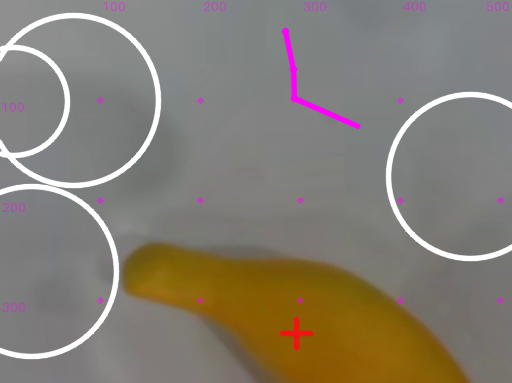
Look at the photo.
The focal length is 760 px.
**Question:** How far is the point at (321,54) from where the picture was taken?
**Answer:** Roughly 20.9cm.

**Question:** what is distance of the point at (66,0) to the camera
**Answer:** Roughly 19.8cm.

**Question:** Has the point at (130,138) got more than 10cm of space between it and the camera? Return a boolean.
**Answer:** True

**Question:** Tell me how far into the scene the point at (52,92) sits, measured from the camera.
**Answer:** Roughly 19.5cm.

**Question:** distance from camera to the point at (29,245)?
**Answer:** Roughly 19.1cm.

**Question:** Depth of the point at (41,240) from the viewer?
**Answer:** Roughly 19.1cm.

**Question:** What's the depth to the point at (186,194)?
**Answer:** Roughly 19.8cm.

